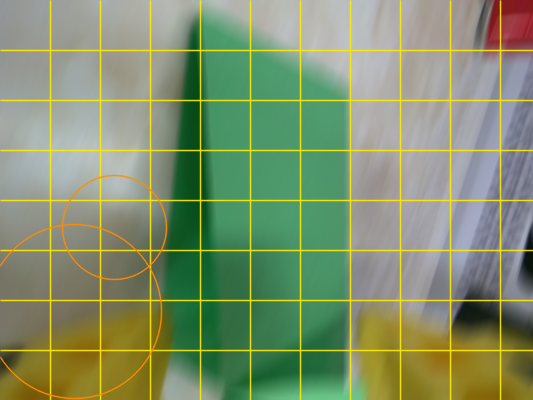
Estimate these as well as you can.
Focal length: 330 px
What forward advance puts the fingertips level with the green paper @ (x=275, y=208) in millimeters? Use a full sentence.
The gripper's remaining advance to be level with the green paper @ (x=275, y=208) is 30 mm.

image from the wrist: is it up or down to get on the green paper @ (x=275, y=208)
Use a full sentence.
In the wrist camera image, pointing straight at the green paper @ (x=275, y=208) requires the gripper to move up.

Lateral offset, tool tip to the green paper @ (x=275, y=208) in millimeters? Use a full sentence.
The TCP must translate sideways to align with the green paper @ (x=275, y=208), by 4 mm to the right.

